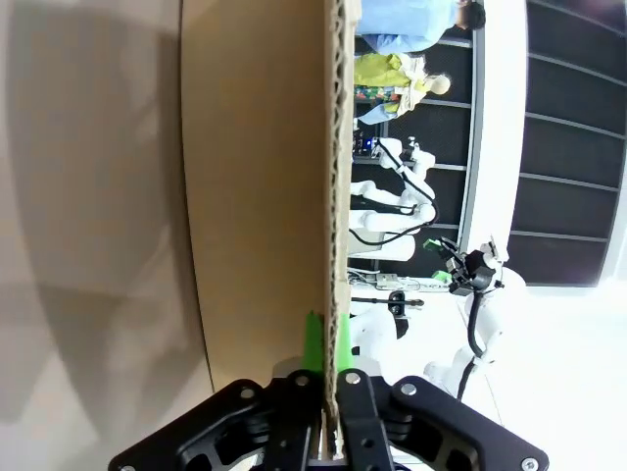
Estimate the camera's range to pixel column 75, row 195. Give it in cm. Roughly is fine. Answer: approximately 12 centimetres
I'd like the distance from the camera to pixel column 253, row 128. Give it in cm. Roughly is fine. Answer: approximately 18 centimetres
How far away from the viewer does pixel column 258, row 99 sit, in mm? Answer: approximately 175 millimetres
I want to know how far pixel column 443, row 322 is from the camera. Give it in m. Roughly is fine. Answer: approximately 4.59 metres
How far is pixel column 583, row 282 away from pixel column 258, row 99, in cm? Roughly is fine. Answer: approximately 657 centimetres
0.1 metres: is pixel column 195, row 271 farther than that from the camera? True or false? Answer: true
